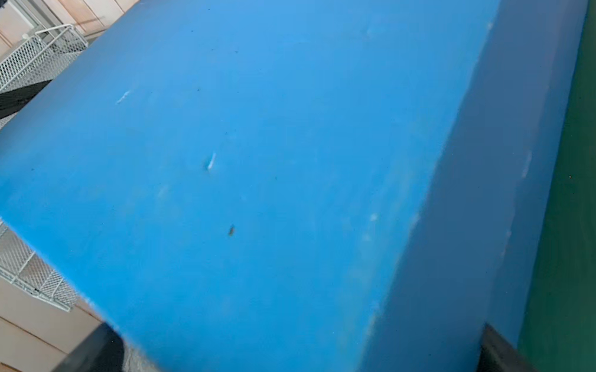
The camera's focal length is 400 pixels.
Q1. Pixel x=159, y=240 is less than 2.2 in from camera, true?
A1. no

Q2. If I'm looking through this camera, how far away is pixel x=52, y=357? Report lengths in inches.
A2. 30.3 in

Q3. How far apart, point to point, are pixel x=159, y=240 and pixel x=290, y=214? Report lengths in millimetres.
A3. 35 mm

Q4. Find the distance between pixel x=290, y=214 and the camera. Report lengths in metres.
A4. 0.082 m

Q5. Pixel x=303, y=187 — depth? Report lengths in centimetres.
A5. 8.5 cm

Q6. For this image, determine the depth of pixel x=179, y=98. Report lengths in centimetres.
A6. 13.3 cm

